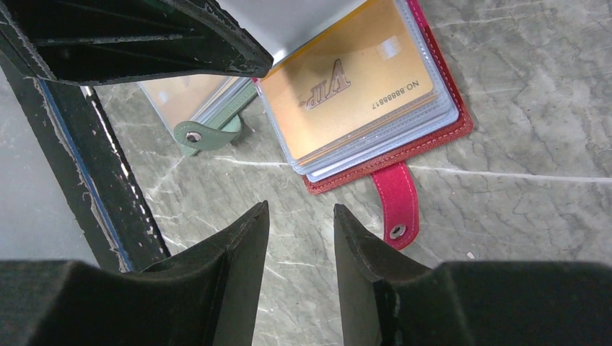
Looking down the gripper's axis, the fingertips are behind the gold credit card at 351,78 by 5.9cm.
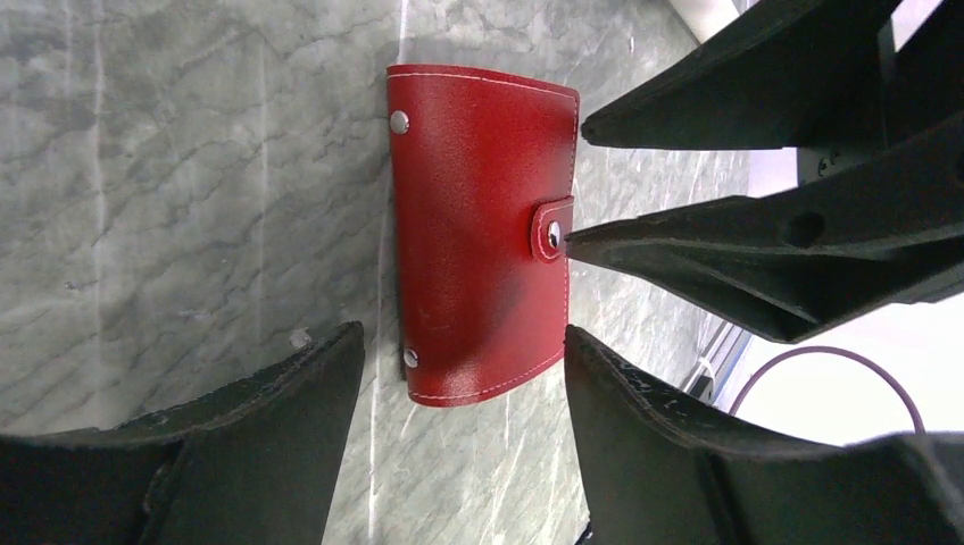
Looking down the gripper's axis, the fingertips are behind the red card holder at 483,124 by 4.7cm.
